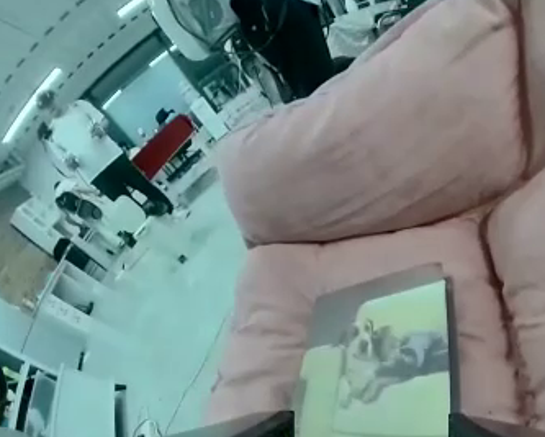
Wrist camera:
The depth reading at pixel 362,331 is 202 millimeters.
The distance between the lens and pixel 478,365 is 131 millimeters.
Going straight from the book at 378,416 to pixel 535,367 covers 134 millimeters.
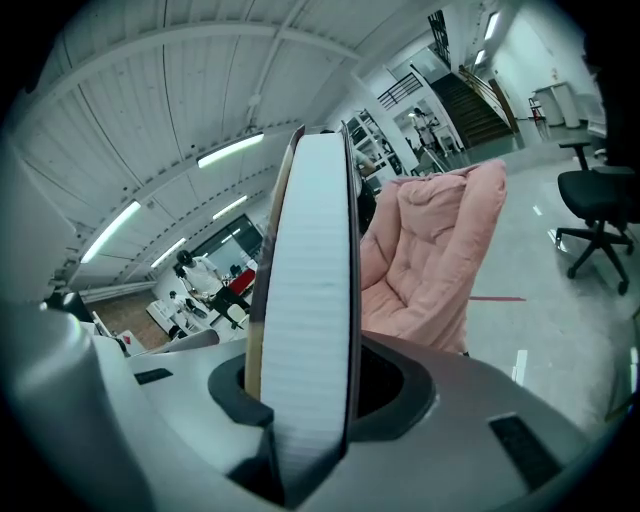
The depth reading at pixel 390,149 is 2201 millimeters.
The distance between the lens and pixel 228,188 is 3561 millimeters.
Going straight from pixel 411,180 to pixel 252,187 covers 4868 millimeters.
